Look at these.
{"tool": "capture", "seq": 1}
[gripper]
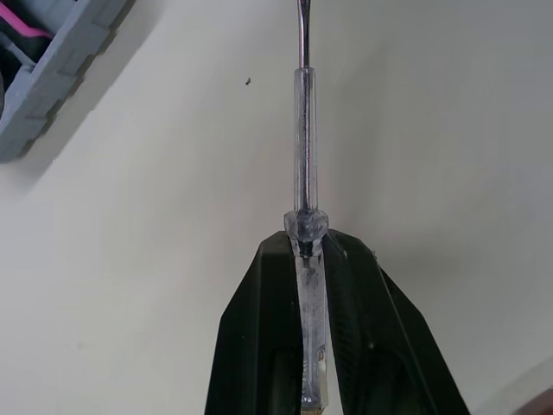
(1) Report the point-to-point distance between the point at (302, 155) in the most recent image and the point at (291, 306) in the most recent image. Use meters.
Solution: 0.050
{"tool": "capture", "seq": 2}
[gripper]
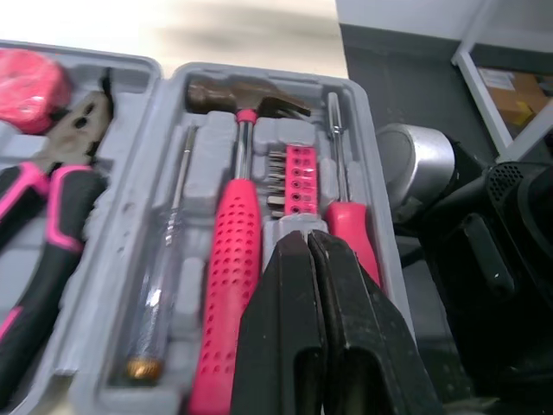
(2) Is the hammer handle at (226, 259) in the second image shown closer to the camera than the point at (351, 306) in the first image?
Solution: Nope
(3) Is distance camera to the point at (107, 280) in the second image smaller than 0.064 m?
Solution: Nope
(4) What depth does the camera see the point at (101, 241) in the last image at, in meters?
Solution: 0.136
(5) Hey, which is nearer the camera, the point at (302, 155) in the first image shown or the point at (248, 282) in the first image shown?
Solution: point at (248, 282) in the first image shown
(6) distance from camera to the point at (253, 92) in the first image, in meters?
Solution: 0.129
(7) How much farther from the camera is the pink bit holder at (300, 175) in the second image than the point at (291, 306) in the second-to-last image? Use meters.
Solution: 0.109
